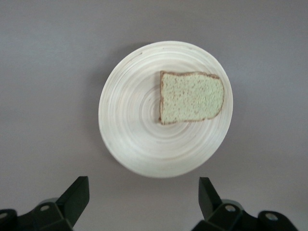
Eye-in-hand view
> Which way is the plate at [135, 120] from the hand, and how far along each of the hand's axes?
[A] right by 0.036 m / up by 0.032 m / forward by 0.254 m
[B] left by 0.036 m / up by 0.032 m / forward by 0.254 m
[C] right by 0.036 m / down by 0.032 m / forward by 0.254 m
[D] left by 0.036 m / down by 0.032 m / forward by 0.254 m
B
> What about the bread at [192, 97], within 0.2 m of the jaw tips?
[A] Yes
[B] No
B
